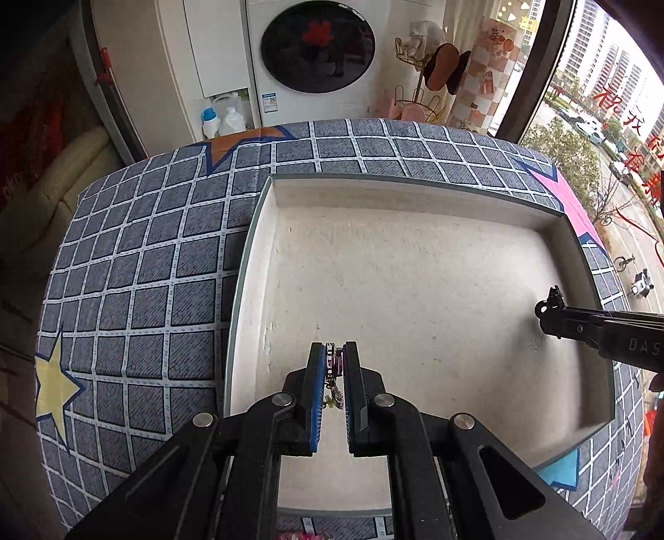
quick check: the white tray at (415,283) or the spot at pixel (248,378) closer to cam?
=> The spot at pixel (248,378).
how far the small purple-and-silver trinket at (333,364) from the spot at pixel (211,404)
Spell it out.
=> Three inches.
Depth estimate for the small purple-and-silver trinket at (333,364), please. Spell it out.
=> Five inches.
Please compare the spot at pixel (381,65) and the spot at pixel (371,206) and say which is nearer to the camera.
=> The spot at pixel (371,206).
